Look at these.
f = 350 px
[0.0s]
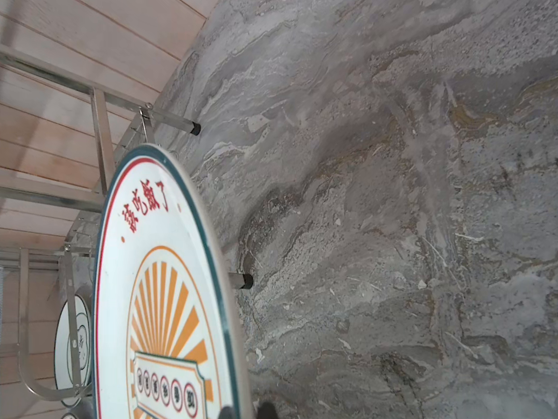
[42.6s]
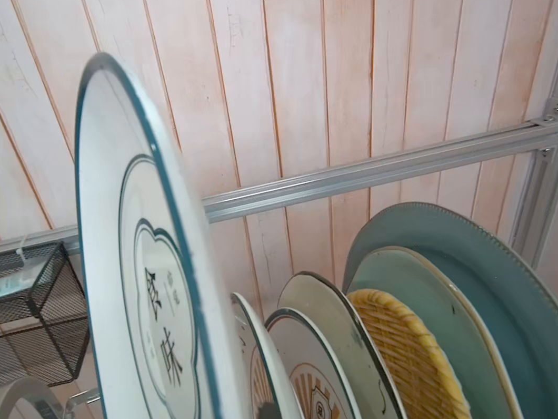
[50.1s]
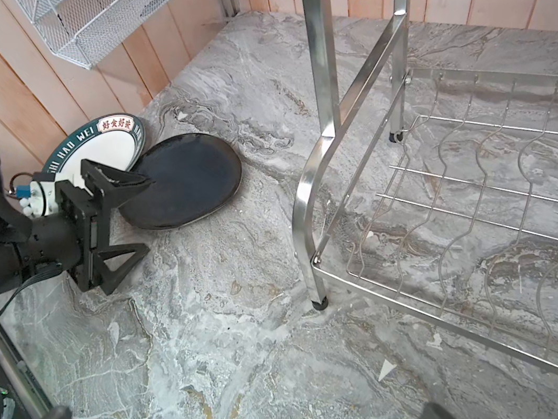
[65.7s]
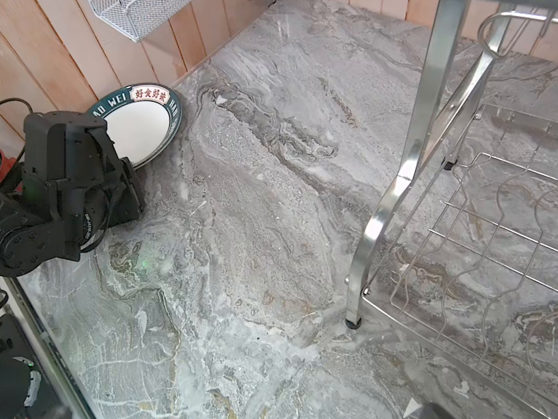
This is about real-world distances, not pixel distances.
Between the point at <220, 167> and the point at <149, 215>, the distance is 121 mm.
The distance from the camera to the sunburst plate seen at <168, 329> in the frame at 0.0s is 143 mm.
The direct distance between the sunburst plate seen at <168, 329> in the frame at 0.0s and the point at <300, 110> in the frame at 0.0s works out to 285 mm.
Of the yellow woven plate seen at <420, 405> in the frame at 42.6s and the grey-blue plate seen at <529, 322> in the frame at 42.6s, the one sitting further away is the yellow woven plate.
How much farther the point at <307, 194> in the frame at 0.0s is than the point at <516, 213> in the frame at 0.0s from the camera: 112 mm.
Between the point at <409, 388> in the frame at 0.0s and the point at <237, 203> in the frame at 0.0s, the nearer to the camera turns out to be the point at <409, 388> in the frame at 0.0s.
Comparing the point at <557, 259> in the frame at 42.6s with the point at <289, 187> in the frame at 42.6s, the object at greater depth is the point at <557, 259> in the frame at 42.6s.
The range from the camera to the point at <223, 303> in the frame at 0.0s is 83 mm.
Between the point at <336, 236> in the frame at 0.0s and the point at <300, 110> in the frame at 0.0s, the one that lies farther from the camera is the point at <300, 110> in the frame at 0.0s.
